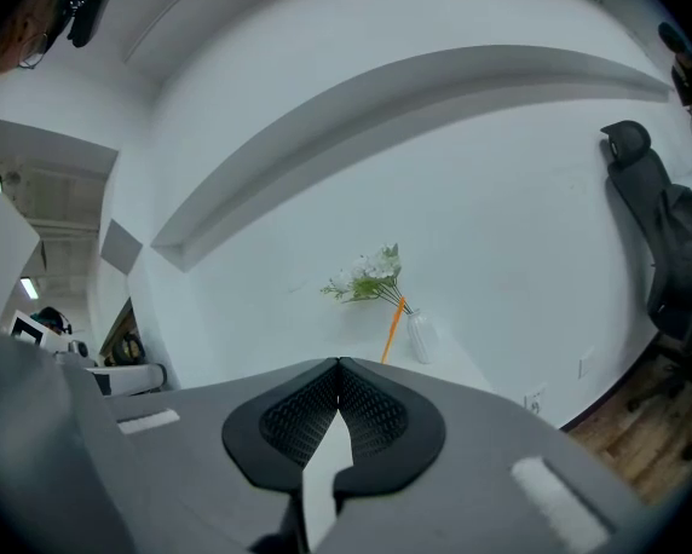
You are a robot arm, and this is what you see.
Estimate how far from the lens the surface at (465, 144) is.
~0.411 meters
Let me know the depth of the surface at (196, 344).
~0.659 meters
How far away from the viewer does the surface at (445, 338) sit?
~0.469 meters
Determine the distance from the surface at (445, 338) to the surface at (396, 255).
~0.305 meters
